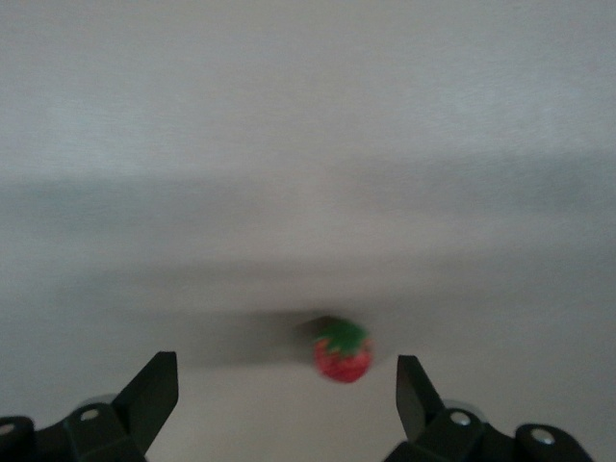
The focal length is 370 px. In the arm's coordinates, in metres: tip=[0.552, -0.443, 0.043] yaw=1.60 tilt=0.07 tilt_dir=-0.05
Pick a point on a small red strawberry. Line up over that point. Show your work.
Small red strawberry: at (343, 346)
Going straight down, the gripper lands at: (293, 331)
Gap right in the picture ~ 0.026 m
Gap up in the picture ~ 0.001 m
Picture right, in the arm's axes = (cos(yaw), sin(yaw)) = (cos(1.60), sin(1.60)) = (-0.029, 1.000)
Picture up, in the arm's axes = (-sin(yaw), cos(yaw)) = (-1.000, -0.029)
Move = gap right * picture right + gap up * picture up = 0.026 * (-0.029, 1.000) + 0.001 * (-1.000, -0.029) = (-0.002, 0.026) m
Target = tip + move = (0.552, -0.443) + (-0.002, 0.026) = (0.550, -0.417) m
Length of the move = sqrt((-0.002)**2 + 0.026**2) = 0.026 m
Lined up already (within 0.02 m)? 0.026 >= 0.02, so no
